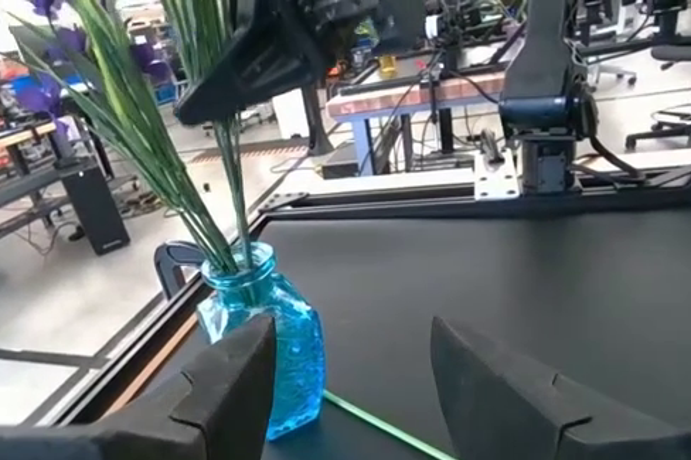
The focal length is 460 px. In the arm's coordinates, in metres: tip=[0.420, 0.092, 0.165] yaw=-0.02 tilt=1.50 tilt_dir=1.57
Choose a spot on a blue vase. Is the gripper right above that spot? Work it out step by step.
Blue vase: pixel (299, 357)
Going straight down, the gripper lands: below the image
Gap right in the image: about -0.045 m
Gap up in the image: about 0.146 m
Image right, in the arm's axes = (cos(yaw), sin(yaw)) = (cos(-0.02), sin(-0.02)) = (1.000, -0.020)
Image up, in the arm's axes = (-sin(yaw), cos(yaw)) = (0.020, 1.000)
Move = gap right * image right + gap up * image up = -0.045 * (1.000, -0.020) + 0.146 * (0.020, 1.000) = (-0.042, 0.147) m
New position = tip + move = (0.420, 0.092) + (-0.042, 0.147) = (0.378, 0.239) m
Length of the move = sqrt((-0.042)^2 + 0.147^2) = 0.153 m
Lined up (within 0.02 m)? 0.153 >= 0.02, so no
